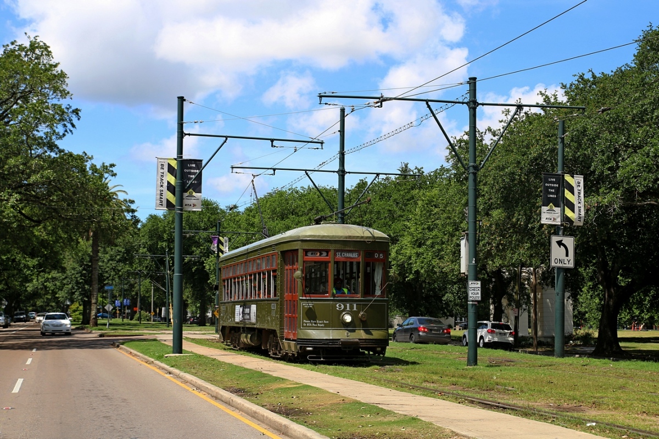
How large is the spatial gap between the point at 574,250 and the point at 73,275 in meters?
62.8

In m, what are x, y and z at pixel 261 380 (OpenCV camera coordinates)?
(-1.44, 3.39, 16.08)

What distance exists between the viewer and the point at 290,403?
12.4m

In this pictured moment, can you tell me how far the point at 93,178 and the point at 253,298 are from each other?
18.9 meters

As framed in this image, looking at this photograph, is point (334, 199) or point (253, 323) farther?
point (334, 199)

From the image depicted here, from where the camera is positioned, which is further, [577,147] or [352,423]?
[577,147]

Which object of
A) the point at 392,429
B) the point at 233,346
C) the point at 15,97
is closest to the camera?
the point at 392,429

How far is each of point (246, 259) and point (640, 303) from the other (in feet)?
94.8

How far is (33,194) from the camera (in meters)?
36.3

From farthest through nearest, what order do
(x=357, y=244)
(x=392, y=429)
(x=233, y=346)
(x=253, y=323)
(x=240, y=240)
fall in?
(x=240, y=240) → (x=233, y=346) → (x=253, y=323) → (x=357, y=244) → (x=392, y=429)

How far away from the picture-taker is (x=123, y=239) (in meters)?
69.8

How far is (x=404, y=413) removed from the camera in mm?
10922

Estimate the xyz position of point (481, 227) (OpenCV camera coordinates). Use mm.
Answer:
(7363, 399, 37031)

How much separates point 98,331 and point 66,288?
80.3ft

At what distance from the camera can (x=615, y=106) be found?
26500mm

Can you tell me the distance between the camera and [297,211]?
71.7m

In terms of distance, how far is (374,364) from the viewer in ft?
71.6

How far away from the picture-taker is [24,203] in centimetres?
3669

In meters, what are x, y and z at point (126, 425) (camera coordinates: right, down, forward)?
(-2.93, 2.96, 10.98)

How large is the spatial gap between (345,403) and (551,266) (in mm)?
14350

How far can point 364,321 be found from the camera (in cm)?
2091

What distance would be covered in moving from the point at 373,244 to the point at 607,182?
9.29 meters

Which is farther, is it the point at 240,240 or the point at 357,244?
the point at 240,240
